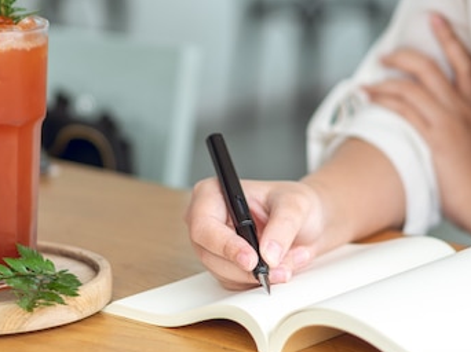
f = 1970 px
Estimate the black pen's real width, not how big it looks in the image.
1.2cm
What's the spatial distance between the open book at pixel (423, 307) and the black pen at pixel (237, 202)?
15.4cm
